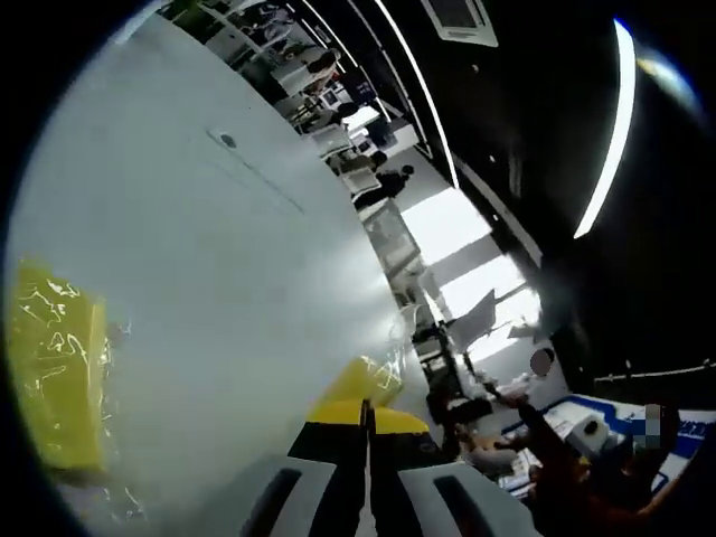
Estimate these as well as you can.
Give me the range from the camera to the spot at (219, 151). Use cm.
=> ~26.0 centimeters.
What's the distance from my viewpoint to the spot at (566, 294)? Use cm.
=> ~72.9 centimeters.
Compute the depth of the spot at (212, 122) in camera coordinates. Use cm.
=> ~25.8 centimeters.
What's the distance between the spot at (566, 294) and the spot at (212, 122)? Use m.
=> ~1.224 meters.
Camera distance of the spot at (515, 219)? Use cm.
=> ~331.3 centimeters.
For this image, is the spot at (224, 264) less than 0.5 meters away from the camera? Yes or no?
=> Yes.
